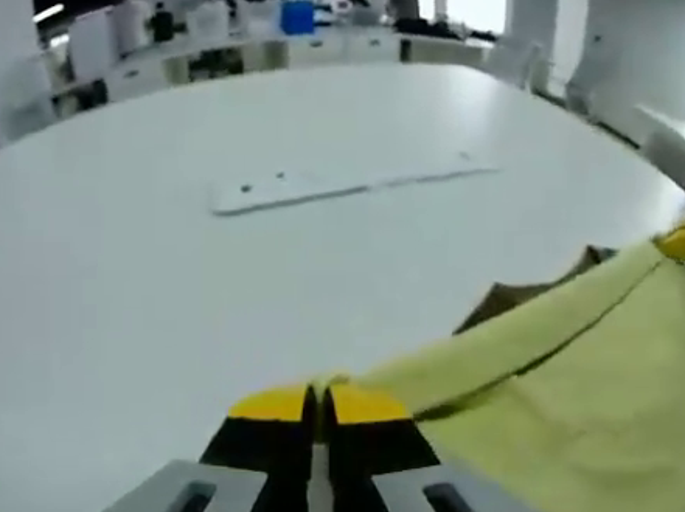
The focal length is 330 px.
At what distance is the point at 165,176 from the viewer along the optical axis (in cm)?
29.2

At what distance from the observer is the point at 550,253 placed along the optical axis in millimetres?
215

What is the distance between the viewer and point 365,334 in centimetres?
16.6

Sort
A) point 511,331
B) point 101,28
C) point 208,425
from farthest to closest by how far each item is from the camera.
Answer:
point 101,28 → point 511,331 → point 208,425

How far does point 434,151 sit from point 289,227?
19.5 centimetres

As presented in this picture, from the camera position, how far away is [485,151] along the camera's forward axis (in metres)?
0.34

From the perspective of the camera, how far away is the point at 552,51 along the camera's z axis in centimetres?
271.5

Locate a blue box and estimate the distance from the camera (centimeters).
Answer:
(299, 16), 172.6 centimeters

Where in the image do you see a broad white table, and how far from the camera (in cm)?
(117,270), 19.2 cm

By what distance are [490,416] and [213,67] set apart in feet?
15.51

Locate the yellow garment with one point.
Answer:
(583, 410)

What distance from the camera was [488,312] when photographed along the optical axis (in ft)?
0.56

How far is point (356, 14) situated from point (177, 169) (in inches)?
162.47

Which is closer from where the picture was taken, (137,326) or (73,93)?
(137,326)

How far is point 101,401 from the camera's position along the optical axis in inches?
4.84

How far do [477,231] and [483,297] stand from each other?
0.07 m

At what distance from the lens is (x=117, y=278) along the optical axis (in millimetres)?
187

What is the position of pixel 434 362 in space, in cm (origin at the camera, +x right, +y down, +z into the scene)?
(4.1, 4.6, 13.6)

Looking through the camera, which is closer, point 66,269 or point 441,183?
point 66,269

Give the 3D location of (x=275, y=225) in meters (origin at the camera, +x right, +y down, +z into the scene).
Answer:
(-0.048, -0.022, 0.232)
